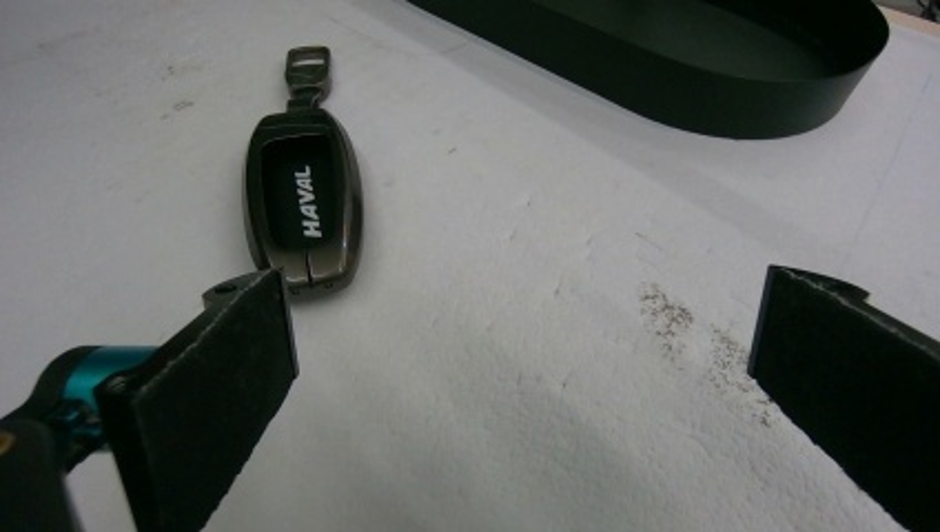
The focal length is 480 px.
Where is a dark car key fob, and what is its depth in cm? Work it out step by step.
Location: (302, 171)
Edges: (247, 170), (358, 170)
Apparent span = 358 − 247 = 111 px
Actual span ≈ 4.0 cm
Distance from the camera = focal length × actual span / apparent span = 480 × 4.0 / 111 = 17.3 cm
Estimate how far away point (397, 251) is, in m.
0.172
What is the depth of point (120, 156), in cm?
19.8
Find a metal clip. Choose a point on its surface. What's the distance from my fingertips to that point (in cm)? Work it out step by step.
Where the fingertips would meet: pixel (507, 293), depth ≈ 11.2 cm
Metal clip: pixel (309, 60), depth ≈ 23.4 cm
Ahead = object depth − fingertip depth = 23.4 − 11.2 = 12.2 cm
Right of the fingertips ≈ -8.7 cm
Down from the fingertips ≈ -10.6 cm
Straight-line distance = √(ahead² + right² + down²) = √(12.2² + (-8.7)² + (-10.6)²) = 18.4 cm
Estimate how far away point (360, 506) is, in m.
0.121
